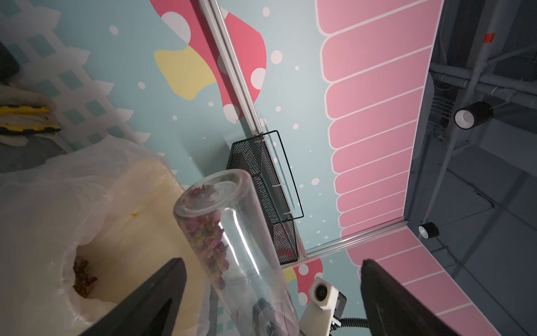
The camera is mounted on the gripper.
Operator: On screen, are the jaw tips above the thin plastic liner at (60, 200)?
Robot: no
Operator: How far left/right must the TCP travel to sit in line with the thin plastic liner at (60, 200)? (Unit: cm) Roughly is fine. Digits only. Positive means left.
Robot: +17
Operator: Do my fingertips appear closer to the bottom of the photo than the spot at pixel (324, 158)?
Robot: yes
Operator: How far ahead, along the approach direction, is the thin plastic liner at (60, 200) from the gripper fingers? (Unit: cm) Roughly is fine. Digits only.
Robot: 6
